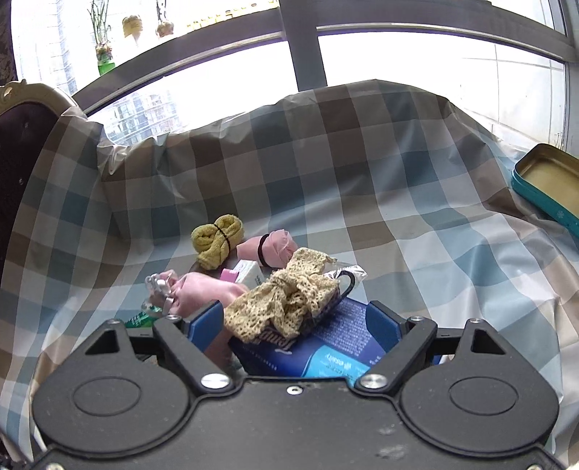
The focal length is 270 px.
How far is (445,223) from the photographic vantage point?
0.374 m

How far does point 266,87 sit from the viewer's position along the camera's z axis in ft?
2.042

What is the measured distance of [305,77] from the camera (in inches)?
20.93

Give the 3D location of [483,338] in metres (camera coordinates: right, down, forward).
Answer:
(0.064, 0.035, 0.072)

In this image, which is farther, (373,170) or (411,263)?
(373,170)

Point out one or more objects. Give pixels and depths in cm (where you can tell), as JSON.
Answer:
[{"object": "pink cloth roll", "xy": [275, 248], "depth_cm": 35.7}, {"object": "open teal tin", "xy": [550, 184]}, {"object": "small white box", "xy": [249, 273], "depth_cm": 30.0}]

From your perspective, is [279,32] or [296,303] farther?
[279,32]

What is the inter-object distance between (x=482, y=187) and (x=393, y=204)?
0.177 m

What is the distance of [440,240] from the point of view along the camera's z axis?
34.4 centimetres

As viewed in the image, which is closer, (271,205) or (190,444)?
(190,444)

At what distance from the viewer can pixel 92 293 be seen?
41.6 centimetres

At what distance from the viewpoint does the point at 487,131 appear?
19.22 inches

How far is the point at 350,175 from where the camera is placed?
47.3 cm

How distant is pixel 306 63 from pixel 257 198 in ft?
1.085

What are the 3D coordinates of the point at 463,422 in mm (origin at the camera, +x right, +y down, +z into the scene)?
(34, 37, 37)

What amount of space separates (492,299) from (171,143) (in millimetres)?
587

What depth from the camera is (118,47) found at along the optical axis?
0.490 m

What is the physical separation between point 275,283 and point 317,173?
1.001 feet
